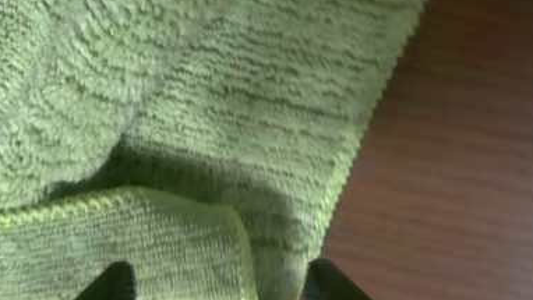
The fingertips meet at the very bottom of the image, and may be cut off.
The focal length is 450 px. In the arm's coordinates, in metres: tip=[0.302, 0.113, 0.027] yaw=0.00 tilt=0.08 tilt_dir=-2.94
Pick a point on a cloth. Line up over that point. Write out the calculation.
Cloth: at (173, 134)
Spot straight below the gripper: (223, 210)
Error right in the picture ≈ -0.014 m
Error up in the picture ≈ 0.019 m
Picture right, in the arm's axes = (cos(yaw), sin(yaw)) = (cos(0.00), sin(0.00)) = (1.000, 0.000)
Picture up, in the arm's axes = (-sin(yaw), cos(yaw)) = (0.000, 1.000)
Move = error right × picture right + error up × picture up = -0.014 × (1.000, 0.000) + 0.019 × (0.000, 1.000) = (-0.014, 0.019) m
Goal = tip + move = (0.302, 0.113) + (-0.014, 0.019) = (0.288, 0.132) m
Distance to move = √((-0.014)² + 0.019²) = 0.024 m
Lined up already (within 0.02 m)? 0.024 ≥ 0.02, so no
